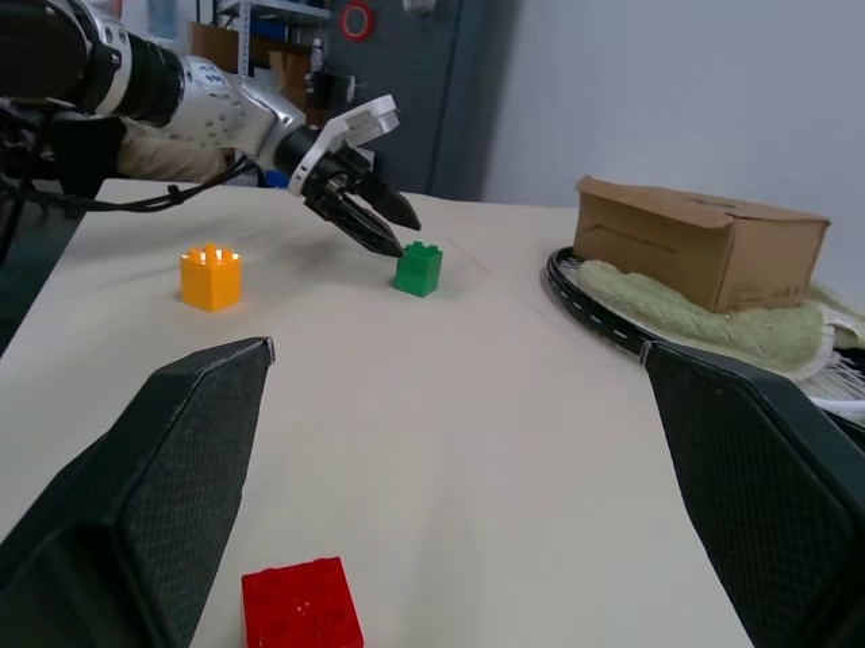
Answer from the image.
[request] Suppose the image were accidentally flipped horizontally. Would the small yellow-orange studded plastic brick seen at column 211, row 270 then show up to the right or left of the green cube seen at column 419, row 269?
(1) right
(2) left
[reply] (1) right
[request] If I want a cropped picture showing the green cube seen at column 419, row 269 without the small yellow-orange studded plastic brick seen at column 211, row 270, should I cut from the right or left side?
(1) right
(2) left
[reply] (2) left
